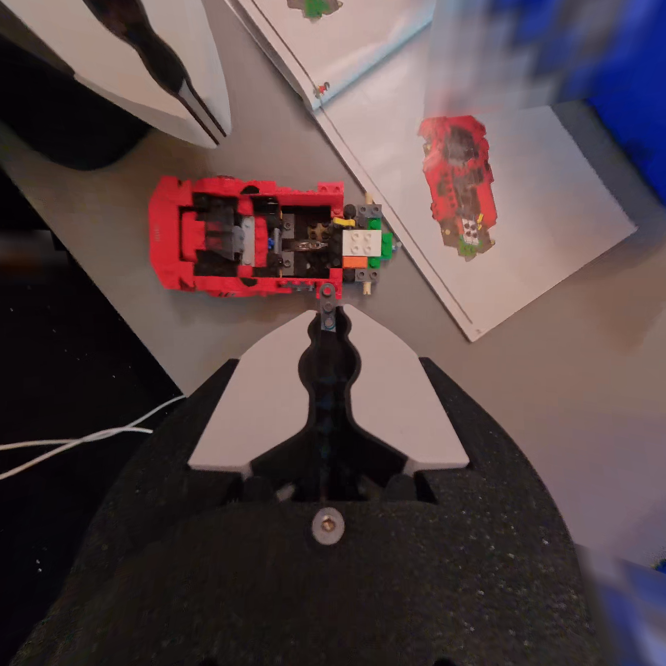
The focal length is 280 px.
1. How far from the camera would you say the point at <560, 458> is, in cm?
19.4 cm
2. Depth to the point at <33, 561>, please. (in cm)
19.8 cm
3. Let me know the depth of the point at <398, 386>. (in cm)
8.3 cm
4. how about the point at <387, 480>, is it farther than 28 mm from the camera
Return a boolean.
true
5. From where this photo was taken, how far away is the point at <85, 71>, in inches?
4.4 in
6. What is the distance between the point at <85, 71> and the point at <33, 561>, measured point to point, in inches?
11.9 in
